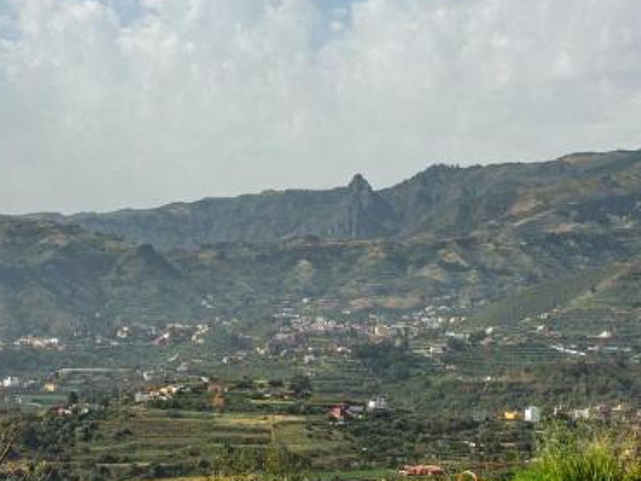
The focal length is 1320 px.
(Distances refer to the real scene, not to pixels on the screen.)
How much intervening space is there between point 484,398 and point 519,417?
1090 cm

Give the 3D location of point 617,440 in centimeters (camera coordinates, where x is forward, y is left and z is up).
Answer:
(1509, -346, -232)

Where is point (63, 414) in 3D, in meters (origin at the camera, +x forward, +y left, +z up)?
(51.61, 10.15, -6.87)

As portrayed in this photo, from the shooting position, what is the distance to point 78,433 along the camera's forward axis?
47641 millimetres

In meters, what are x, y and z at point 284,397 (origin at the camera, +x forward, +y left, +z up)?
(65.39, 1.81, -7.84)

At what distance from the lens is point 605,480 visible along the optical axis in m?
13.0

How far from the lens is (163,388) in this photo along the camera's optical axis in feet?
230

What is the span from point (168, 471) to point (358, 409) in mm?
26822

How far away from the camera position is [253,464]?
16006 mm

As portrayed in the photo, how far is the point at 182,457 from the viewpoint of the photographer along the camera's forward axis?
4301cm

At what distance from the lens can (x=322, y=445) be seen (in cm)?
4771

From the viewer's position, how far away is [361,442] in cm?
4884

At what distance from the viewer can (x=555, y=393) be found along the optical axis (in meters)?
67.8

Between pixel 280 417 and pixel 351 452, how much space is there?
11702mm

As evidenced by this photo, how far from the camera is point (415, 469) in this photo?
17.1 meters
